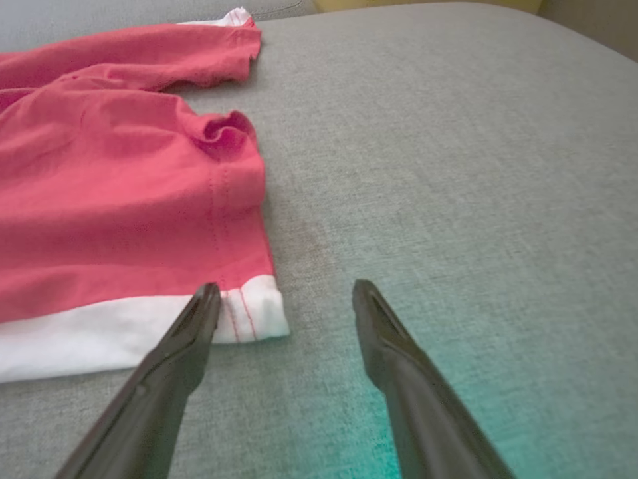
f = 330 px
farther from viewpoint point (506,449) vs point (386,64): point (386,64)
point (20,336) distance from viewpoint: 0.093 m
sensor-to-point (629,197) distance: 0.160 m
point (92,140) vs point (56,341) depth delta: 0.051 m
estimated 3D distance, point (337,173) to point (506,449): 0.119 m
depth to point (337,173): 0.156 m
